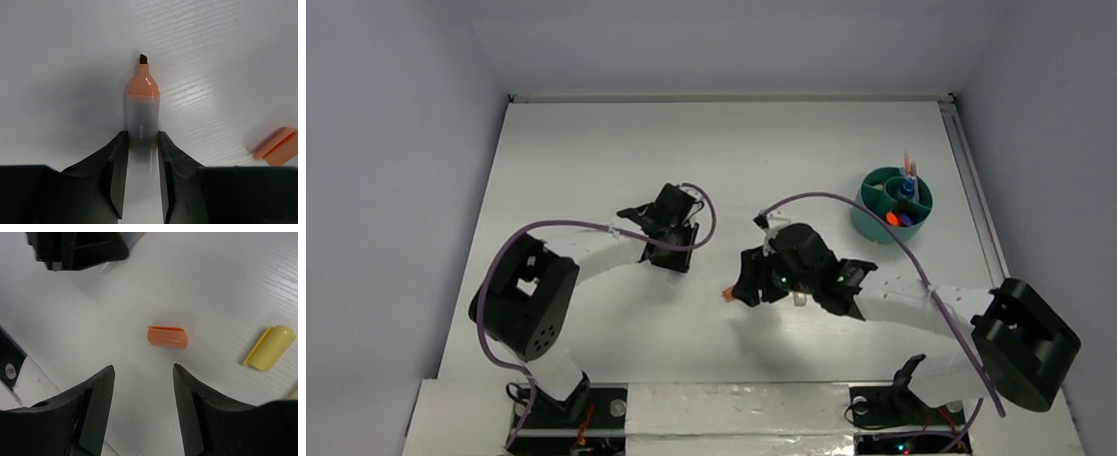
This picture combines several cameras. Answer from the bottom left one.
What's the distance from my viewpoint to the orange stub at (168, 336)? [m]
0.186 m
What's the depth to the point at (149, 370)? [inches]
8.6 in
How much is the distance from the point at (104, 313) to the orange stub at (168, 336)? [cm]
10.0 cm
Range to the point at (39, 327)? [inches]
11.9 in
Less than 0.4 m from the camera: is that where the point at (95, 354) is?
yep
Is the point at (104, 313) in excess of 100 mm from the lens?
yep
